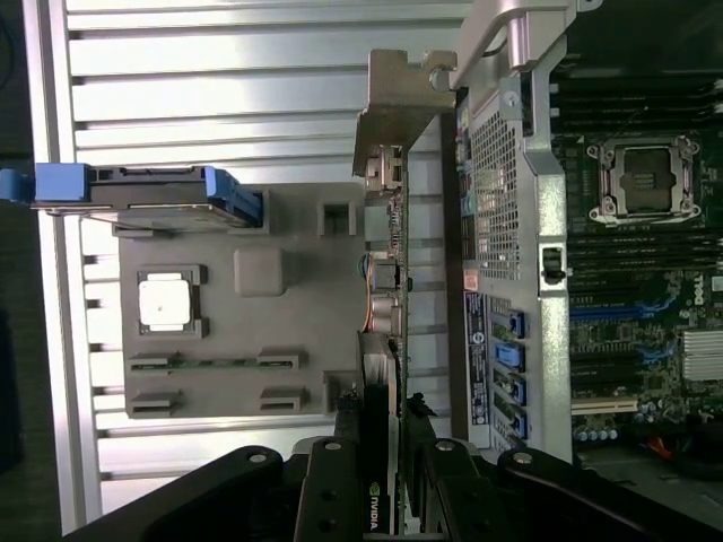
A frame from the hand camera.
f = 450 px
From the viewpoint of this photo, the surface at (61, 454) is 404 mm away.
The estimated distance from the surface at (695, 139) to the surface at (61, 454) is 639 mm.
Taking depth into account, the surface at (575, 419) and the surface at (679, 291) are 148 mm apart.
The camera sees the surface at (229, 110) at a depth of 397 mm.
Measured from the camera, the surface at (264, 162) is 400 mm away.
The distance from the camera to the surface at (679, 291) comes out to 395 mm.
In camera coordinates, the surface at (575, 419) has a depth of 395 mm.
